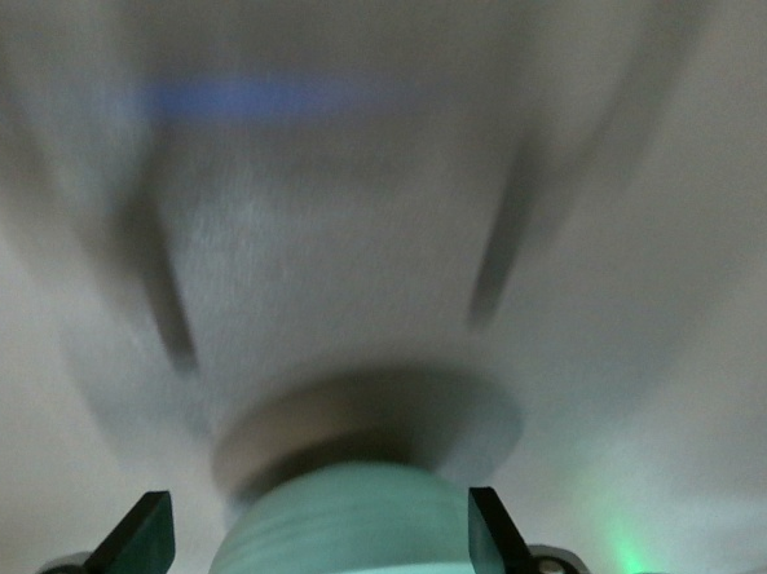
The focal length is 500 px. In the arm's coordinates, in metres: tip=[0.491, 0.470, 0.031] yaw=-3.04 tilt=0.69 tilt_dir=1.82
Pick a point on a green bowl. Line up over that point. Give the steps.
Green bowl: pixel (353, 544)
Going straight down, the gripper lands at: (323, 494)
Error right in the image ≈ 0.008 m
Error up in the image ≈ -0.005 m
Image right, in the arm's axes = (cos(yaw), sin(yaw)) = (cos(-3.04), sin(-3.04)) = (-0.995, -0.101)
Image up, in the arm's axes = (-sin(yaw), cos(yaw)) = (0.101, -0.995)
Move = error right * image right + error up * image up = 0.008 * (-0.995, -0.101) + (-0.005) * (0.101, -0.995) = (-0.008, 0.004) m
Target = tip + move = (0.491, 0.470) + (-0.008, 0.004) = (0.483, 0.474) m
Length of the move = sqrt((-0.008)^2 + 0.004^2) = 0.009 m
Lined up already (within 0.02 m)? 0.009 < 0.02, so yes
